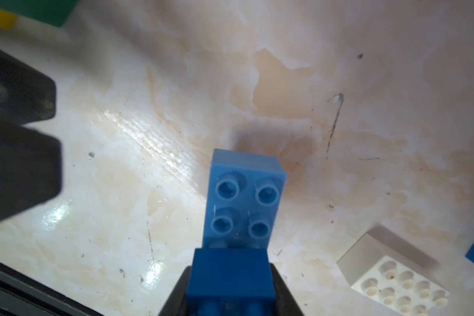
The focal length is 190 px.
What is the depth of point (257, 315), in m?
0.07
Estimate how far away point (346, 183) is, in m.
0.12
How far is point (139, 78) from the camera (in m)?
0.10
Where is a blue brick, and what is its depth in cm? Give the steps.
Pixel: (247, 178)
Opposite edges: (207, 197), (278, 206)
Size in pixels = sqrt((278 - 207)^2 + (206 - 197)^2) = 72 px
True size ≈ 3.1 cm
Depth = focal length * true size / size in pixels = 190 * 3.1 / 72 = 8.2 cm
